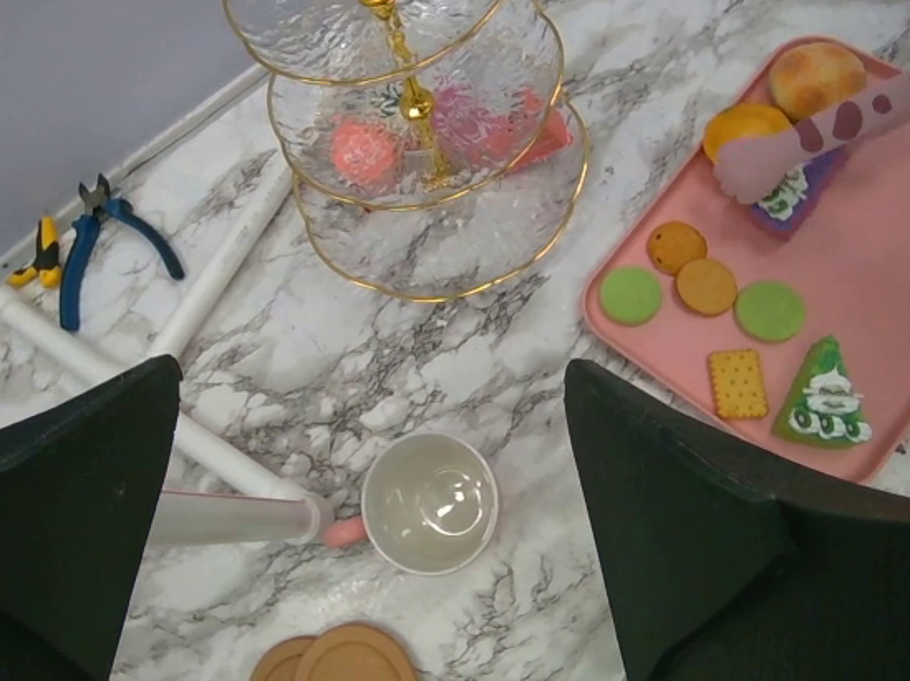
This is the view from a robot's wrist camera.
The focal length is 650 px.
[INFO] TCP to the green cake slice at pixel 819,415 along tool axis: 12 centimetres
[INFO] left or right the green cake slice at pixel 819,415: Right
